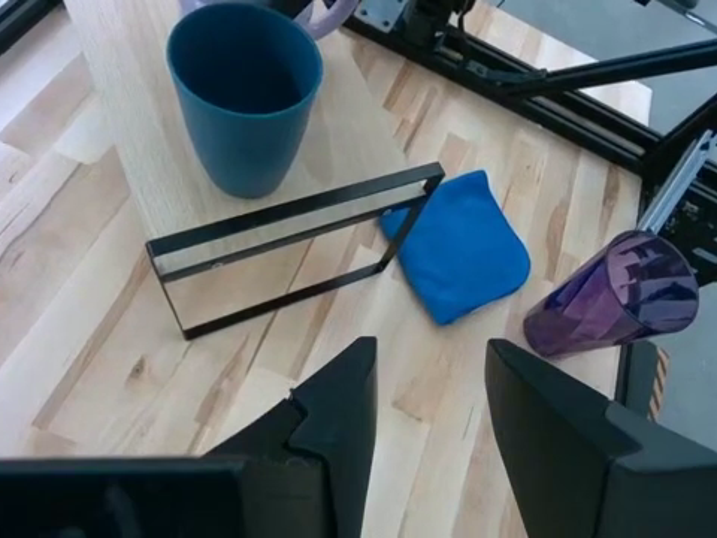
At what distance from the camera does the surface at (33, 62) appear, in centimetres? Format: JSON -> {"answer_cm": 50.8}
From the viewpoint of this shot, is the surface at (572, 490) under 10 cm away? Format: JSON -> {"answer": true}
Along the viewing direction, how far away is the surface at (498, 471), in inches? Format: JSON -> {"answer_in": 17.6}
